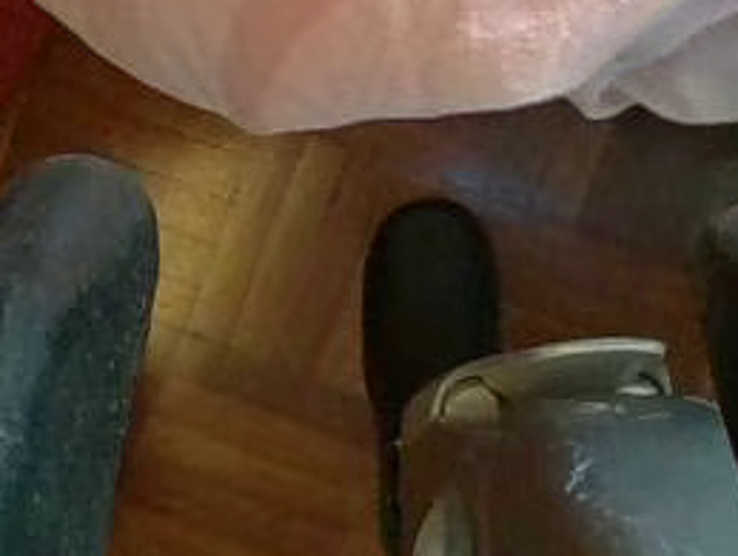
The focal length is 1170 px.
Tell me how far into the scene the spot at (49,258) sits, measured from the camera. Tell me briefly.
I'd say 8.0 cm.
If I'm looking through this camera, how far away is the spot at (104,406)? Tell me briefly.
Roughly 8.3 cm.
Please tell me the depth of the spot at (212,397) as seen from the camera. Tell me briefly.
Looks like 64.9 cm.
